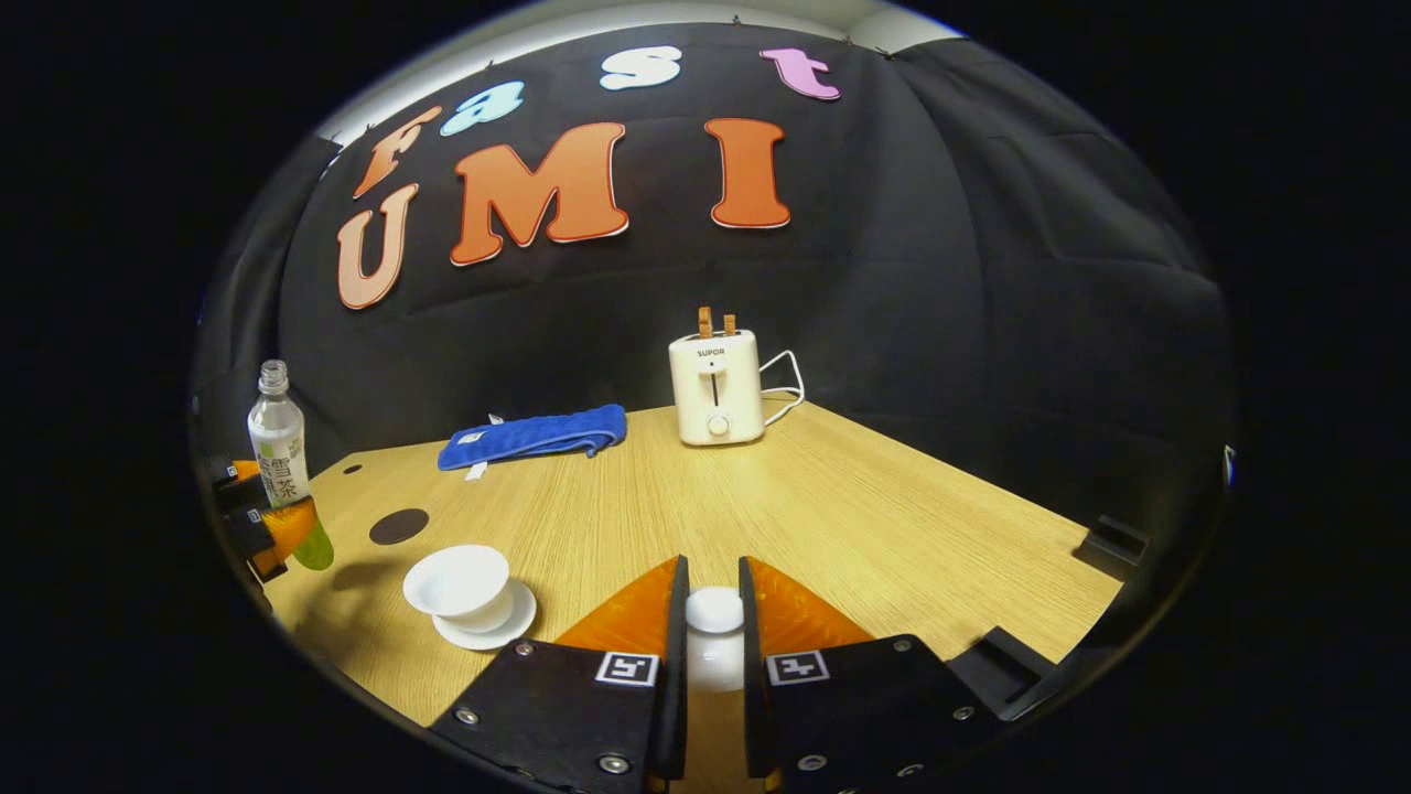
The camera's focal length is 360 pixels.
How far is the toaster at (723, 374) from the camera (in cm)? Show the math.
Real span ≈ 12.6 cm
Endpoints: (672, 382), (760, 370)
Span in pixels = √((760 − 672)² + (382 − 370)²) = 89 px
Depth = focal length × real span / span in pixels = 360 × 12.6 / 89 = 51.0 cm
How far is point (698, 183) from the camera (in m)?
0.60
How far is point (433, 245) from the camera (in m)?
0.51
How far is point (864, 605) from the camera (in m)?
0.18
